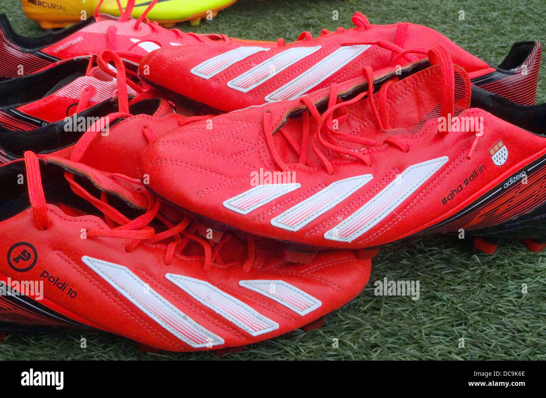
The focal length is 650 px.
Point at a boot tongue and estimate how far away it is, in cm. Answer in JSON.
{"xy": [414, 102], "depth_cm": 40.4}
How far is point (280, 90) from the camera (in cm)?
43.9
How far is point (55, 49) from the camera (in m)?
0.528
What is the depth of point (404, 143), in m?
0.381
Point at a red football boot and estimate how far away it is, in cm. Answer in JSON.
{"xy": [319, 64], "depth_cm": 44.7}
